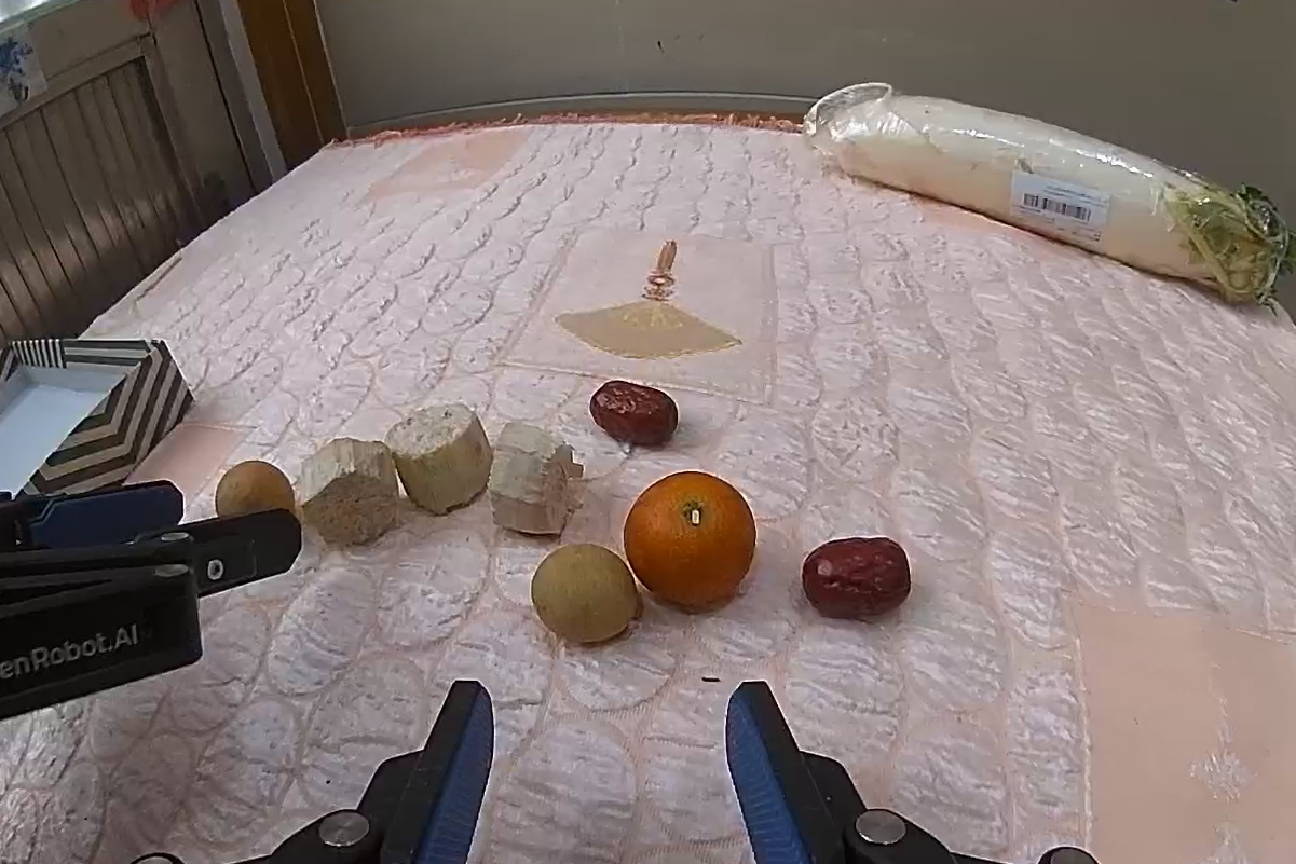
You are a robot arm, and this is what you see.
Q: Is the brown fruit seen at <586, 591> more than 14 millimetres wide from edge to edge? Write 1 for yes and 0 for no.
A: 1
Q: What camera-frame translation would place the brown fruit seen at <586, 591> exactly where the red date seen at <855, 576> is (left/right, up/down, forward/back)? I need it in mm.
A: Right: 66 millimetres, up: 3 millimetres and back: 2 millimetres.
